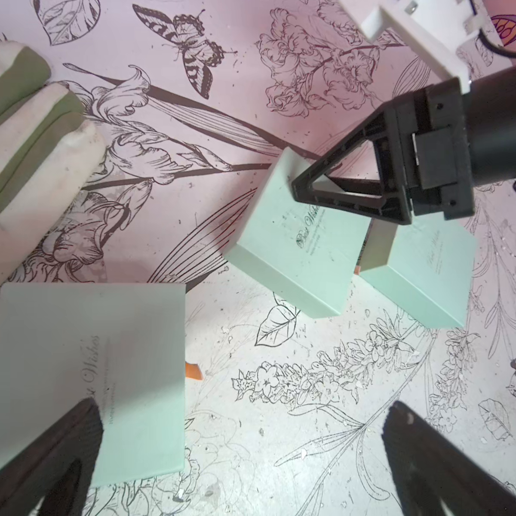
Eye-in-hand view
Sideways direction for the smaller mint-green block at 417,259 to reach alignment with the gripper, in image terms: left.
If the robot picked up the smaller mint-green block at 417,259, it would carry it to the larger mint-green block at 296,244 by moving it to the left in the frame.
